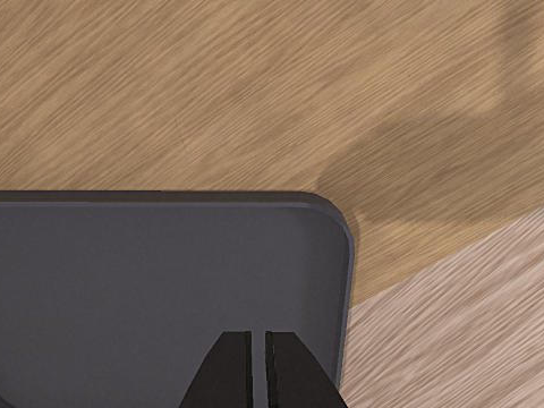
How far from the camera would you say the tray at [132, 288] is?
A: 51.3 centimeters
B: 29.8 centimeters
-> B
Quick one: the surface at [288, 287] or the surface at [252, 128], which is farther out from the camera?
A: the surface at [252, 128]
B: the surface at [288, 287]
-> B
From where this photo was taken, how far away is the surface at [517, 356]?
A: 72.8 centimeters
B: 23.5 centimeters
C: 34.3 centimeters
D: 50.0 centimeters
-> C
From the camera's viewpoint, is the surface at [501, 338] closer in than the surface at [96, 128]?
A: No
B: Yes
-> A
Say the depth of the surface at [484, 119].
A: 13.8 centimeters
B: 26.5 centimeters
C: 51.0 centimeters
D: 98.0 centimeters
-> B
